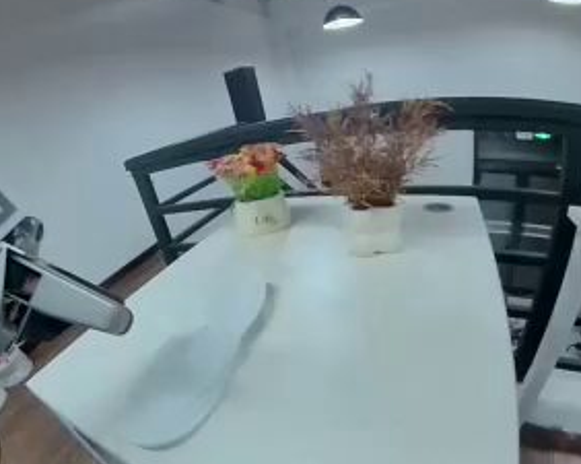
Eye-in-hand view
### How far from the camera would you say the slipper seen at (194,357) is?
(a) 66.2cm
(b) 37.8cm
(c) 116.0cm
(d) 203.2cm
(b) 37.8cm

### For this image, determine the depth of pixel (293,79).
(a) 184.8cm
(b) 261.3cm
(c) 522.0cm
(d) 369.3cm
(c) 522.0cm

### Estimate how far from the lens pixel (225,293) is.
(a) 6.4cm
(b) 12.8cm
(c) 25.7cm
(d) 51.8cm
(d) 51.8cm

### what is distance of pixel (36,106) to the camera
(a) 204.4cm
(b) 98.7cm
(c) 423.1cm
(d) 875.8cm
(a) 204.4cm

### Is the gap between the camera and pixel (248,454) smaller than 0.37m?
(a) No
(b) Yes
(b) Yes

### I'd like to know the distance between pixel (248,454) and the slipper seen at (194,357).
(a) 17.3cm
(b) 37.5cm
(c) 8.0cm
(a) 17.3cm

